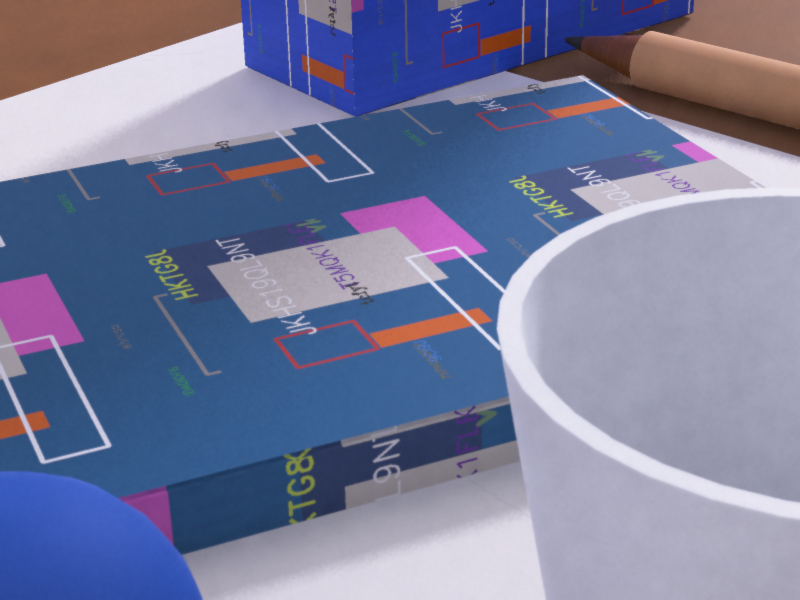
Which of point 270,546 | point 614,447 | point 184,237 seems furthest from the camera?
point 184,237

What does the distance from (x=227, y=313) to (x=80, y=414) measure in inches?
1.86

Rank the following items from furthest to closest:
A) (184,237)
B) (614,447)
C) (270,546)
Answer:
1. (184,237)
2. (270,546)
3. (614,447)

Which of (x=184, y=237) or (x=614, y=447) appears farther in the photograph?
(x=184, y=237)

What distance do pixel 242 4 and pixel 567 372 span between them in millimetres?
315

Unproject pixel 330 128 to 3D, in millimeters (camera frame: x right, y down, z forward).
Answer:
(-19, -47, 438)

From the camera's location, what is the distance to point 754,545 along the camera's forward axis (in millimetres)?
173

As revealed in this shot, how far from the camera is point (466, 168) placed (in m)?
0.412

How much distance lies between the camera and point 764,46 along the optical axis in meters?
0.539

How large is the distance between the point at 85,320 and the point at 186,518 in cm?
6.9

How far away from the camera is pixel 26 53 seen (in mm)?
547

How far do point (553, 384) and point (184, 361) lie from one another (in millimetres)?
121

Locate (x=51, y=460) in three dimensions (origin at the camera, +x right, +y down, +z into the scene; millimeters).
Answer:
(-65, 30, 295)

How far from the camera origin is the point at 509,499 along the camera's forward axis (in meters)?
0.308

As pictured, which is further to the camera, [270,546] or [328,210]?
[328,210]

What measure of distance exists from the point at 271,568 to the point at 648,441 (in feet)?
0.264

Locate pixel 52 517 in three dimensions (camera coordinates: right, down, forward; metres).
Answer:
(-0.046, 0.029, 0.211)

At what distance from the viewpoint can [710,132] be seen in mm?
470

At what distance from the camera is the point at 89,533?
211 mm

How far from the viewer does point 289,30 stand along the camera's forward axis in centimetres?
49.9

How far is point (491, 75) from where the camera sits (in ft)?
1.695

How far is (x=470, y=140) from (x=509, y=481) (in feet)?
0.458

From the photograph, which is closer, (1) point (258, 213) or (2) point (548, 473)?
(2) point (548, 473)
